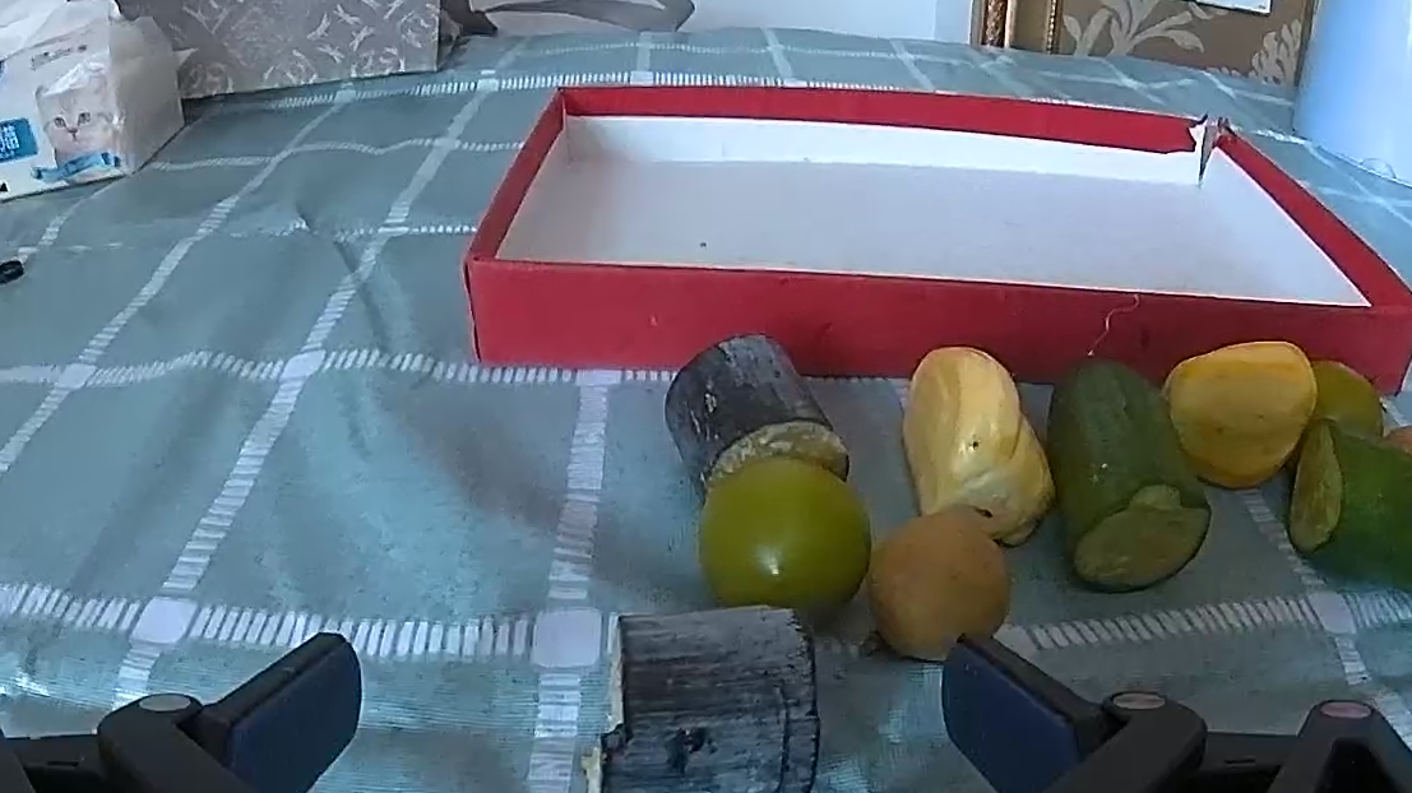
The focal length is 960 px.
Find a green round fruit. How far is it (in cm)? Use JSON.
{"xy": [779, 524], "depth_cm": 17.6}
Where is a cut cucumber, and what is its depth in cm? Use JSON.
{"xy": [1134, 508], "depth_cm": 17.9}
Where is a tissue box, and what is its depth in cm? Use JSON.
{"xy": [86, 105], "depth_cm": 41.2}
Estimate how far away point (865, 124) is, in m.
0.407
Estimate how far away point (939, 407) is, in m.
0.211
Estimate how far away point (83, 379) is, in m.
0.272
